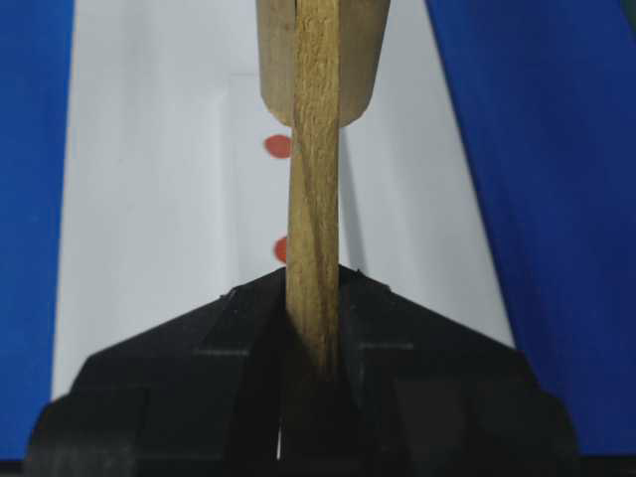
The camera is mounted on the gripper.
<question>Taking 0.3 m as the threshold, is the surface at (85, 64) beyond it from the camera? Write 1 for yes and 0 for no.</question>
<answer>1</answer>
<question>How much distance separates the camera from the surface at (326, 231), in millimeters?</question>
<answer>118 mm</answer>
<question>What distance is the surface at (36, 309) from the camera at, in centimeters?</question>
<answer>32.6 cm</answer>
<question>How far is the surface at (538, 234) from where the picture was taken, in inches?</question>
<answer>14.4 in</answer>
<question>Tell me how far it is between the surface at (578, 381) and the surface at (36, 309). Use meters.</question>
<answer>0.278 m</answer>
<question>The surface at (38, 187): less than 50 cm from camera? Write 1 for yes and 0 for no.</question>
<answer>1</answer>
